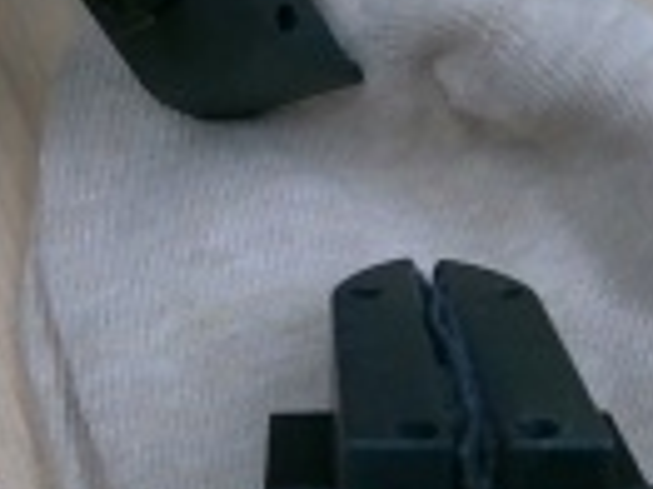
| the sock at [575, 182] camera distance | 4.0 inches |
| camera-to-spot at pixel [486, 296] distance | 3.6 inches |
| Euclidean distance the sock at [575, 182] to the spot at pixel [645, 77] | 0.5 inches |
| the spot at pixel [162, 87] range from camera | 4.2 inches |
